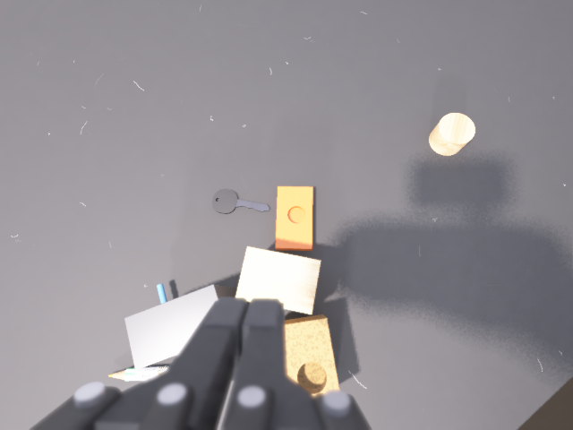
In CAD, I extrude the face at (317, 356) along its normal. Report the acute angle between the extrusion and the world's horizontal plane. Approximately 90°
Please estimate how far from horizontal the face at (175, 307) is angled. Approximately 0°
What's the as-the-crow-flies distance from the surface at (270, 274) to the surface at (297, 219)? Approximately 8 cm
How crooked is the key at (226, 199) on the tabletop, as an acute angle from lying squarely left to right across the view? Approximately 11°
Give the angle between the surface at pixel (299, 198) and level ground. Approximately 0°
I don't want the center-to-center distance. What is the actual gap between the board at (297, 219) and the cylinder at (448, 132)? Approximately 13 cm
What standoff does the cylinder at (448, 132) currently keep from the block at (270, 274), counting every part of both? Approximately 17 cm
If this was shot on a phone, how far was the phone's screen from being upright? Approximately 75°
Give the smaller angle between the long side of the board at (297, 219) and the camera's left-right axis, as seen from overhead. Approximately 88°
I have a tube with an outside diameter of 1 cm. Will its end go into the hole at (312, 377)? Yes
